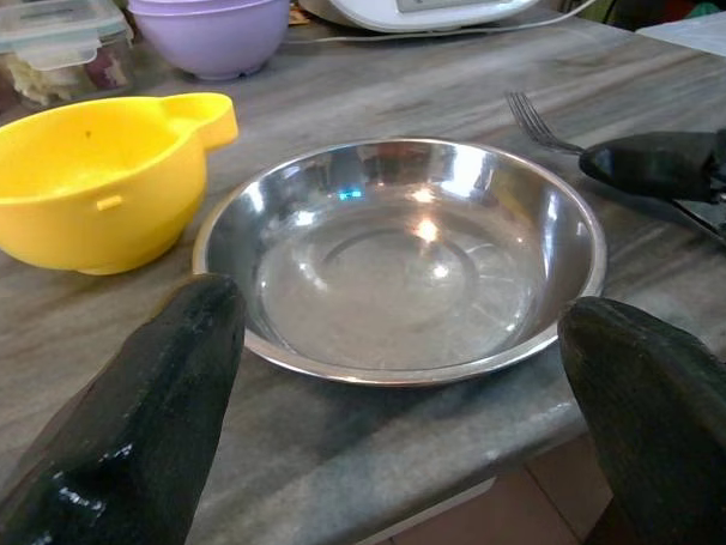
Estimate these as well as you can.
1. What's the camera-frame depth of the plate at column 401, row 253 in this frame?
228 mm
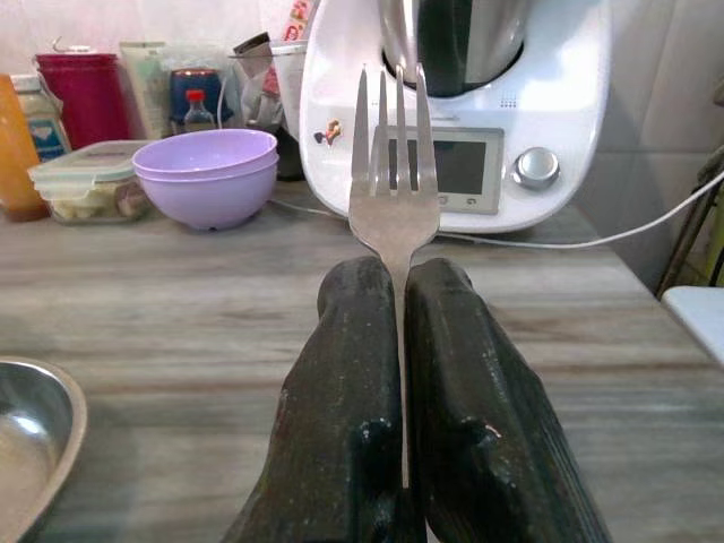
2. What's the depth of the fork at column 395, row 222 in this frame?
118 mm
